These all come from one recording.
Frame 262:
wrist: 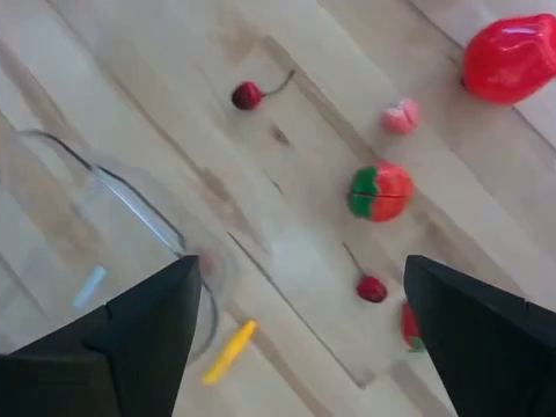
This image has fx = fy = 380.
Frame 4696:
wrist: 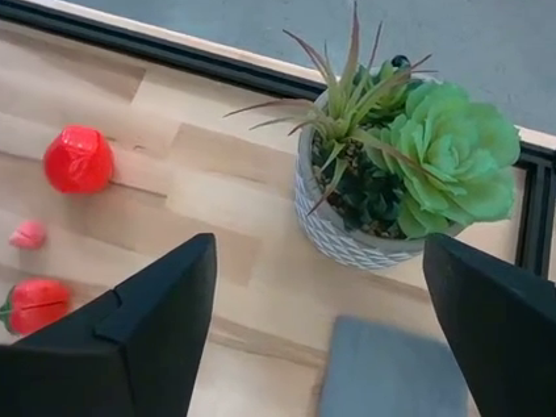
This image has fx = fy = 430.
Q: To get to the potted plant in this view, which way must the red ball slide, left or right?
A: right
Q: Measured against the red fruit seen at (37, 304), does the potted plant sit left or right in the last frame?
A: right
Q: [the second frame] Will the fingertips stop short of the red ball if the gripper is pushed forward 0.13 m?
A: yep
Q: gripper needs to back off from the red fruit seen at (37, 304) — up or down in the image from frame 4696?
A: up
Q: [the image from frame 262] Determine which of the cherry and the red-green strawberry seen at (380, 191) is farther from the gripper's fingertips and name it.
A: the cherry
